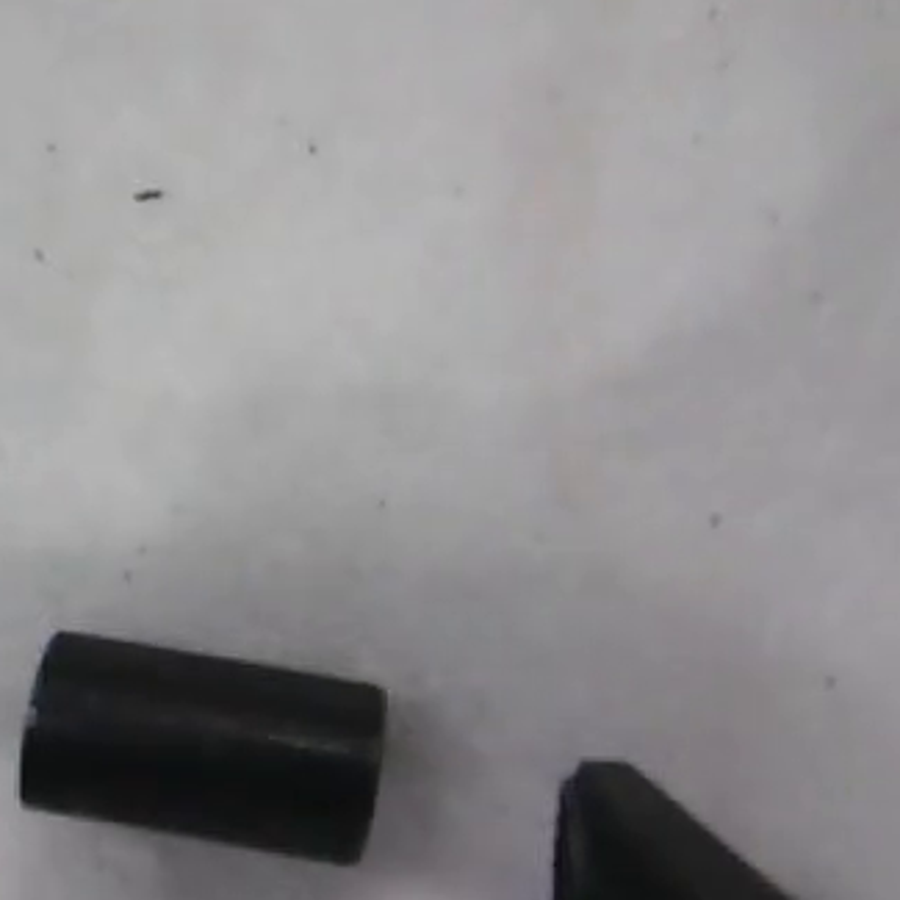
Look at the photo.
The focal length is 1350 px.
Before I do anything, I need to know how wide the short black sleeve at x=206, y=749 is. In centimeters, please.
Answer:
1.8 centimeters
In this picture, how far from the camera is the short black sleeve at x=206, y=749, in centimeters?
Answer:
13.3 centimeters
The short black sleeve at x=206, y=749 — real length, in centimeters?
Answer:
3.5 centimeters
